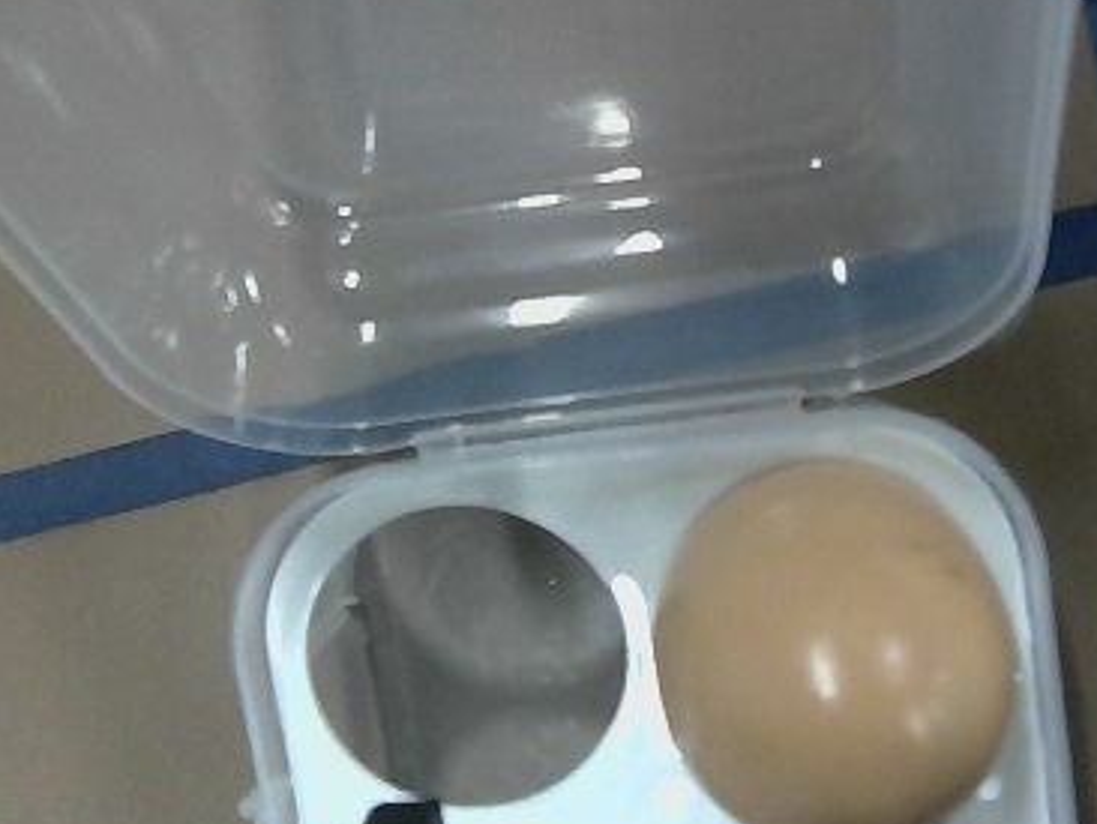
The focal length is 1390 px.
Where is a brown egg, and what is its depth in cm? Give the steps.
Position in the image: (828, 627)
Edge pixels: (674, 736), (991, 578)
Span in pixels = sqrt((991 - 674)^2 + (736 - 578)^2) = 354 px
Actual span: about 4.1 cm
Distance = focal length * actual span / span in pixels = 1390 * 4.1 / 354 = 16.1 cm
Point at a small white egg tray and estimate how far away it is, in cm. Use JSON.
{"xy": [615, 492], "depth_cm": 17.8}
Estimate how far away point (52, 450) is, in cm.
20.7
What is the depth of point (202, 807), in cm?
21.3
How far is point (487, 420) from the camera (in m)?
0.192
